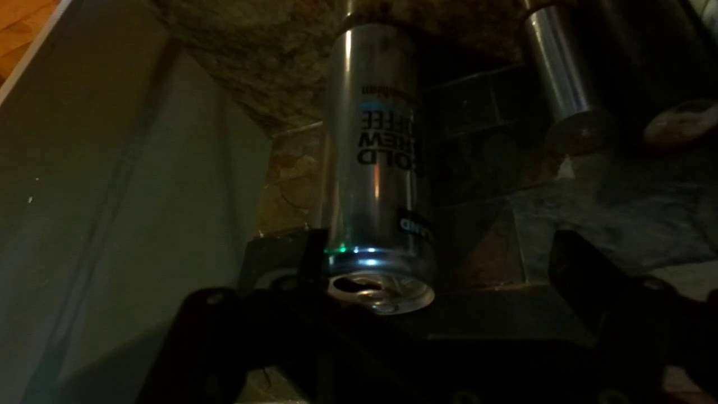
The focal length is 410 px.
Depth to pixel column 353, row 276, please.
approx. 0.166 m
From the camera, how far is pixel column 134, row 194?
approx. 0.383 m
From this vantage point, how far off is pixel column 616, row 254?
approx. 0.182 m
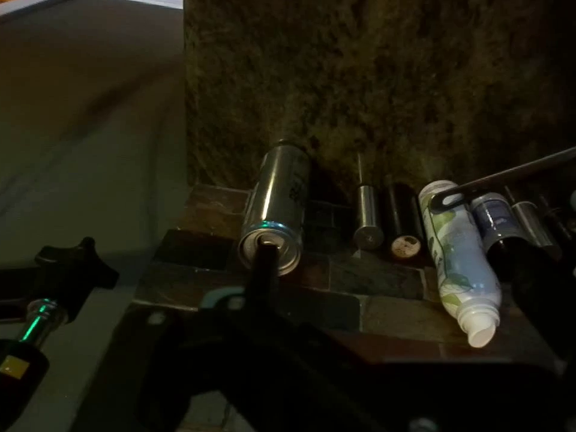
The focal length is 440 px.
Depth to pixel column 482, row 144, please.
approx. 0.469 m
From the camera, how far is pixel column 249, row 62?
approx. 0.446 m
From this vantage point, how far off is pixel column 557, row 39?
approx. 0.397 m
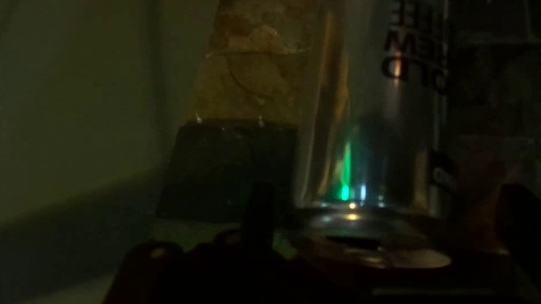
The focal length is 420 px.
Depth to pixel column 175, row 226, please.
approx. 0.200 m
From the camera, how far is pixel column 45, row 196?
approx. 0.247 m
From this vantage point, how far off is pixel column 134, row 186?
approx. 0.230 m
